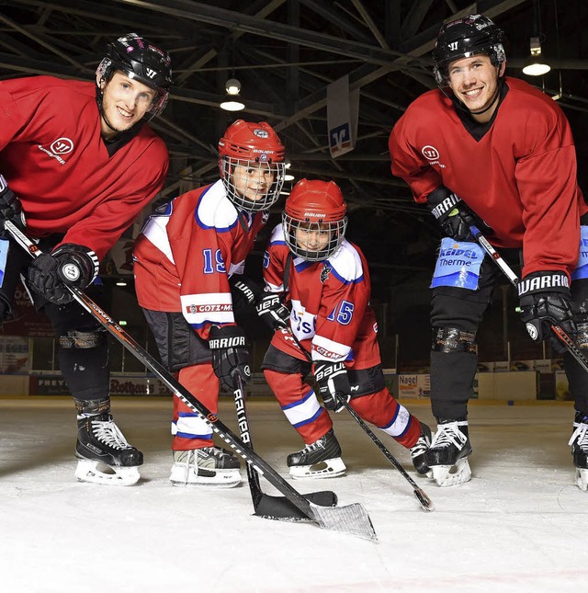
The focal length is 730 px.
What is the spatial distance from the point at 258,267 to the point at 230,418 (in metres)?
9.25

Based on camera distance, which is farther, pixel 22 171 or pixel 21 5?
pixel 21 5

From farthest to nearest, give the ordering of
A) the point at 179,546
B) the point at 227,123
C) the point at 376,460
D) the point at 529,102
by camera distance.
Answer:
the point at 227,123 → the point at 376,460 → the point at 529,102 → the point at 179,546

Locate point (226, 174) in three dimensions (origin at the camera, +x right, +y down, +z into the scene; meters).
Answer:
(-0.20, -0.36, 2.12)

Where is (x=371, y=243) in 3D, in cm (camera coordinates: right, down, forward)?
(152, -105, 1432)

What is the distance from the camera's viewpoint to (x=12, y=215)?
74.5 inches

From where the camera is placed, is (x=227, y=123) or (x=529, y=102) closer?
(x=529, y=102)

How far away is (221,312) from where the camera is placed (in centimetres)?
198

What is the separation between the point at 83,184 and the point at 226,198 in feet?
1.32

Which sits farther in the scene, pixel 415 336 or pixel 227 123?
pixel 415 336

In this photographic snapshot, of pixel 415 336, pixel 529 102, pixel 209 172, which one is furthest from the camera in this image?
pixel 415 336

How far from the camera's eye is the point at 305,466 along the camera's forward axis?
2223 millimetres

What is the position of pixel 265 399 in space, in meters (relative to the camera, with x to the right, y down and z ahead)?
(-0.52, 1.90, 13.44)

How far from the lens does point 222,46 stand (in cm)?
660

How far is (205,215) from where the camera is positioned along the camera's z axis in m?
2.10

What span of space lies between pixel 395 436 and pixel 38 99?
1.48m

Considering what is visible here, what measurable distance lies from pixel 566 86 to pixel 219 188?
6.98 metres

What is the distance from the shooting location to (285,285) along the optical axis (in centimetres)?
249

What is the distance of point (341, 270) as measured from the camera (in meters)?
2.34

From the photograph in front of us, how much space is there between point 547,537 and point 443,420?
0.79m

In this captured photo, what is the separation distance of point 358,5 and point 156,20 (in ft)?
6.97

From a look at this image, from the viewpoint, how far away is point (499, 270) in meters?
2.20

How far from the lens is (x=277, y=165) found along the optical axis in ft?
7.18
